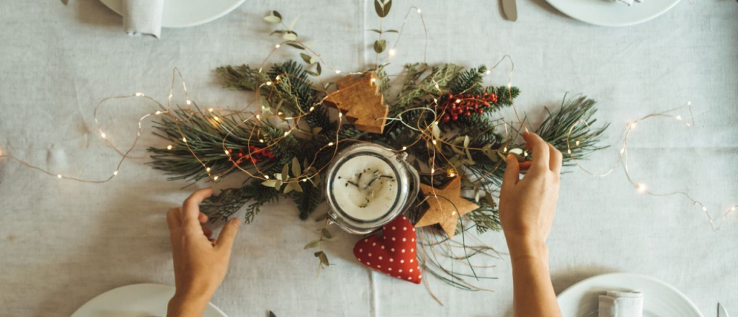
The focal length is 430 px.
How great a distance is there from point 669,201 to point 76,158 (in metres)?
1.16

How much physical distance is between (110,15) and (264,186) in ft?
1.48

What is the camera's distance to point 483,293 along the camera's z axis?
2.77 feet

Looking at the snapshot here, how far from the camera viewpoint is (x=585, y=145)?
81 centimetres

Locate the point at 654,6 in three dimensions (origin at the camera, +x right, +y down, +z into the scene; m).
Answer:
(0.53, -0.28, 0.81)

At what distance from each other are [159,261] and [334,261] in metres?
0.34

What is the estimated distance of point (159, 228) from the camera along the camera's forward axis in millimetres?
833

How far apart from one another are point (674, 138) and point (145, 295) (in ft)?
3.48

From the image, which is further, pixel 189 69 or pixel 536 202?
pixel 189 69

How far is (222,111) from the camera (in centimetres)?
82

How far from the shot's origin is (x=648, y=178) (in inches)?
33.3

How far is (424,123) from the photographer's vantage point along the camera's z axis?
785mm

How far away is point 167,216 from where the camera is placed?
31.3 inches

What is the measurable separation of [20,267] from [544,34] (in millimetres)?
1111

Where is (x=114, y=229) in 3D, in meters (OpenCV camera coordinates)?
(-0.49, 0.14, 0.83)

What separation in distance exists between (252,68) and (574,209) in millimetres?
679

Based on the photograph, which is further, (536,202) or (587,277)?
(587,277)

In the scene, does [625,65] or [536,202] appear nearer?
[536,202]

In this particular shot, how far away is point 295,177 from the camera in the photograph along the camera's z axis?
0.75 m

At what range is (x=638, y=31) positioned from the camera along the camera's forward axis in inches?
33.1

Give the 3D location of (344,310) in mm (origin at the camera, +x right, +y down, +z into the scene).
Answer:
(-48, 296, 837)
